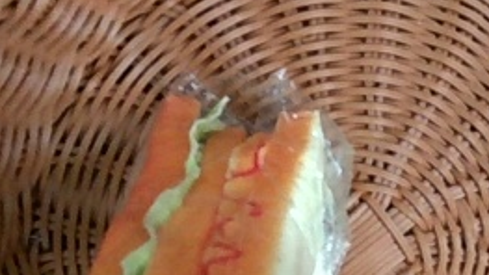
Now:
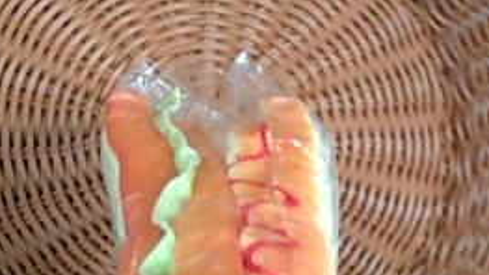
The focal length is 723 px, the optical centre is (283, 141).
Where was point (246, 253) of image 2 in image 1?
moved
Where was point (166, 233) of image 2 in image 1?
moved
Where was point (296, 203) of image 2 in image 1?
moved
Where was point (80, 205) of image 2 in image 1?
hidden
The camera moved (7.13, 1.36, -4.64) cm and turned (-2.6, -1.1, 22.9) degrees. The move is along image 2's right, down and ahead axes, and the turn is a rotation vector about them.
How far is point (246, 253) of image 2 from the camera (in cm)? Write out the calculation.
Match in image 1: it moved, so can't triangulate
Depth by eye: about 12.1 cm
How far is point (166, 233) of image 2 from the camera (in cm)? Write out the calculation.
Match in image 1: it moved, so can't triangulate
Depth by eye: about 12.7 cm
